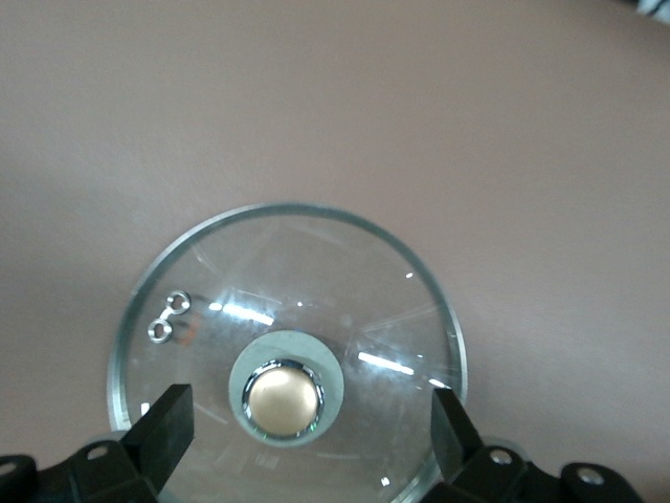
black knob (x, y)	Not found.
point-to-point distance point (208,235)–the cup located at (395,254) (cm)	Cup not found.
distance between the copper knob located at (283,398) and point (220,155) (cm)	17.1
